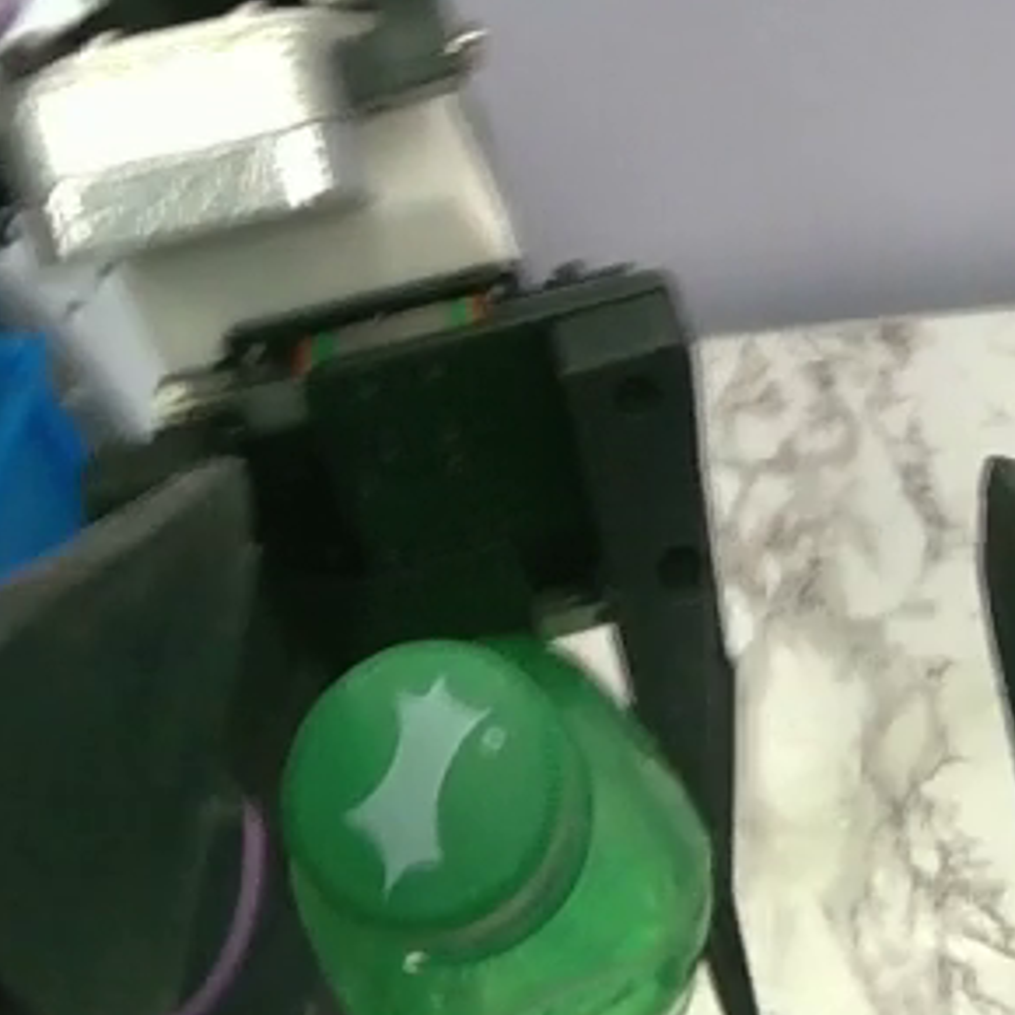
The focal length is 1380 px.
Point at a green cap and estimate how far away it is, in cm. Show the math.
Pixel: (432, 785)
Edge pixels: (281, 792), (586, 792)
Span in the image = 586 - 281 = 305 px
Physical span ~ 3.3 cm
Distance from the camera = focal length * physical span / span in the image = 1380 * 3.3 / 305 = 14.9 cm
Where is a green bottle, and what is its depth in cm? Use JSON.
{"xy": [495, 845], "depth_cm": 14.2}
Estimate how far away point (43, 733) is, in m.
0.100
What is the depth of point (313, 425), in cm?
22.2
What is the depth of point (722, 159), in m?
0.830
